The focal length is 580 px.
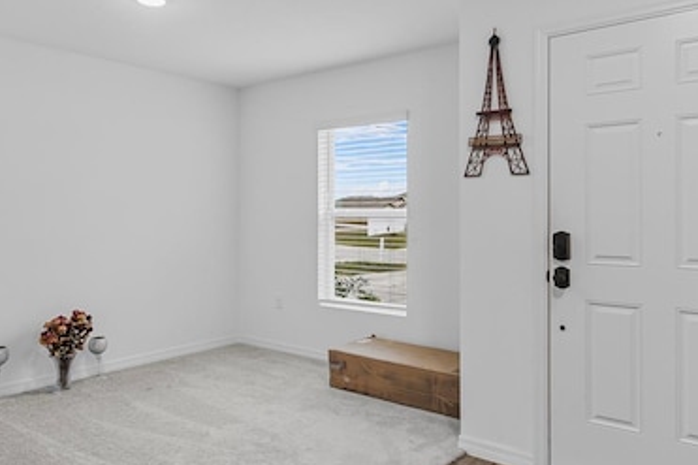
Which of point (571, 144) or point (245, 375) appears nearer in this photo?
point (571, 144)

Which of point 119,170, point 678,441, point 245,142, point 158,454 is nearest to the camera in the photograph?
point 678,441

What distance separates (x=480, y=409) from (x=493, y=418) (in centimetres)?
8

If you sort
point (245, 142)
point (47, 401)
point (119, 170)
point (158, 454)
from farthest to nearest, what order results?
1. point (245, 142)
2. point (119, 170)
3. point (47, 401)
4. point (158, 454)

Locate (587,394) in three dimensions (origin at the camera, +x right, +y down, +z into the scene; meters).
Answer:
(1.08, 0.73, 2.67)

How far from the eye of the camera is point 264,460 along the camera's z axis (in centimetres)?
291

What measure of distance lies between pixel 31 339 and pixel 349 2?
3138 mm

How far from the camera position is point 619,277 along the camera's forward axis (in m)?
2.58

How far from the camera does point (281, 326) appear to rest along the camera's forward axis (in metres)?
5.21

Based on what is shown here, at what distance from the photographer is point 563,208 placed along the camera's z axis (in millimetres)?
2718

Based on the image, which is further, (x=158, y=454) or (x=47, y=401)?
(x=47, y=401)

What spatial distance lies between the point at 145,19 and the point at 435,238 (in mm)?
2412

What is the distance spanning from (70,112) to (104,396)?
2059mm

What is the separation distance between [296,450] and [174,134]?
302 centimetres

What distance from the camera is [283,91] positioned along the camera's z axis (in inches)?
203

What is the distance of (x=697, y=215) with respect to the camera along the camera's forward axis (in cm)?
238

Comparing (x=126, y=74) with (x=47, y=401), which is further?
(x=126, y=74)

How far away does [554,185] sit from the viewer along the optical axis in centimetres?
274

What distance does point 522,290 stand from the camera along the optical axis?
282 centimetres

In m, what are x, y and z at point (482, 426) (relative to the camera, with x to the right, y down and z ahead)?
(0.67, 0.98, 2.98)

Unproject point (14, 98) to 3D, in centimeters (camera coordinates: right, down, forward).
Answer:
(-230, -92, 397)

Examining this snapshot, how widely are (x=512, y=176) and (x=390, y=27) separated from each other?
1486 millimetres

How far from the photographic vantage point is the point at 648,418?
2.51m
